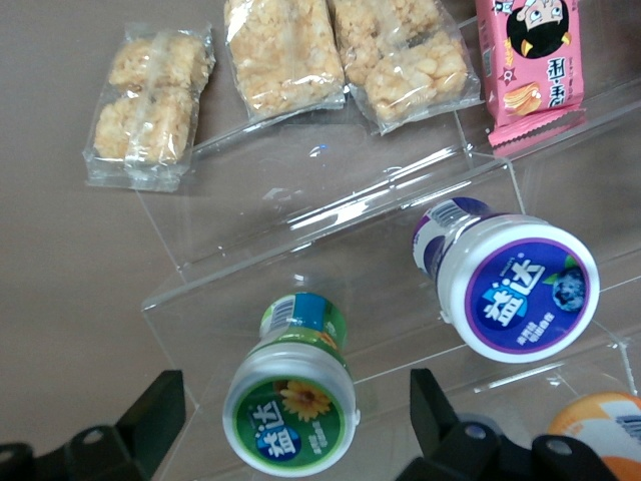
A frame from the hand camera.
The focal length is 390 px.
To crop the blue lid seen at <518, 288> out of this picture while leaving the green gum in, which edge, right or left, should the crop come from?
Right
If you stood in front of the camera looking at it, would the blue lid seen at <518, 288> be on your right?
No
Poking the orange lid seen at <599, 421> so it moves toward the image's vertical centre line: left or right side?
Right
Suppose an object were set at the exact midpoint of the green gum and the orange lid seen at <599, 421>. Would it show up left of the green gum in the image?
No
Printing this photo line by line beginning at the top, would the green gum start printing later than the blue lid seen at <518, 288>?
Yes
